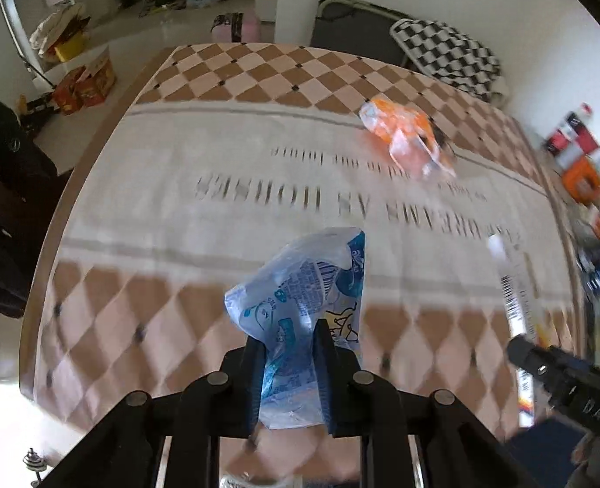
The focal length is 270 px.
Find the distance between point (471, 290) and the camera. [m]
0.267 m.

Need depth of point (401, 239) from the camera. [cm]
28.1 cm.

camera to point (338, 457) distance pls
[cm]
18.5 cm.

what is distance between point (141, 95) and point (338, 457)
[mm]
557 mm.

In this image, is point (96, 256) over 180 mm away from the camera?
Yes.

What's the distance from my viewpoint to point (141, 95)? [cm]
33.8 cm.

